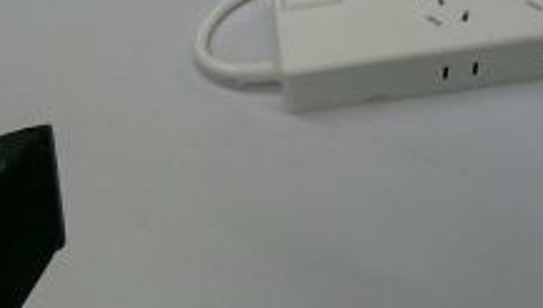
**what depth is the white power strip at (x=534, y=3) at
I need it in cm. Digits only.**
23.5

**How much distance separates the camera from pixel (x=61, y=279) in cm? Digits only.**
20.6

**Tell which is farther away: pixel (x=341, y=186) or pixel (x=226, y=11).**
pixel (x=226, y=11)

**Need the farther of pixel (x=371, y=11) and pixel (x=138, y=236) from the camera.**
pixel (x=371, y=11)

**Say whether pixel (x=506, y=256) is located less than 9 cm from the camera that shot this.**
no

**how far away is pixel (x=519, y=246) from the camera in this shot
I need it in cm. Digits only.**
19.0

